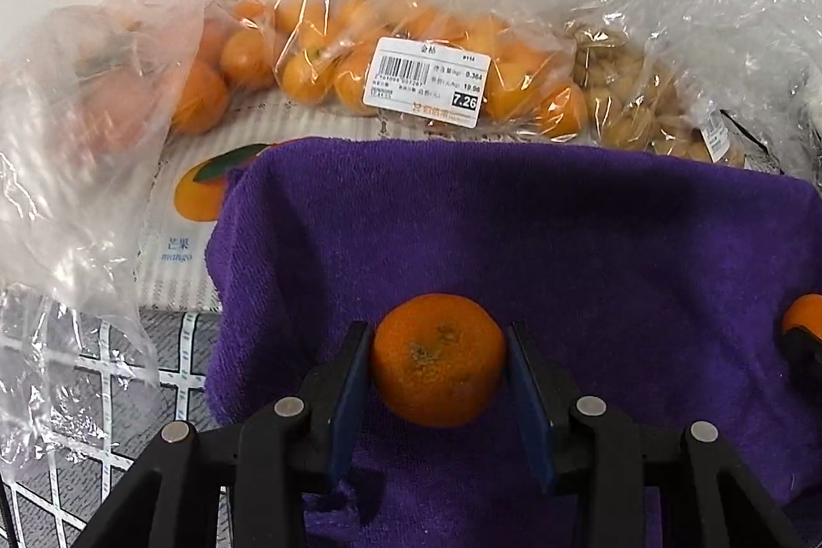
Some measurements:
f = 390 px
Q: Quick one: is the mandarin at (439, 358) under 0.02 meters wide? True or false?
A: False
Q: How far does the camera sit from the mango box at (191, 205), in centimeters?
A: 15.8 centimeters
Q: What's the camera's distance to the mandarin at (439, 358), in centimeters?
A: 10.1 centimeters
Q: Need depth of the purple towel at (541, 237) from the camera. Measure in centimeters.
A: 16.0 centimeters
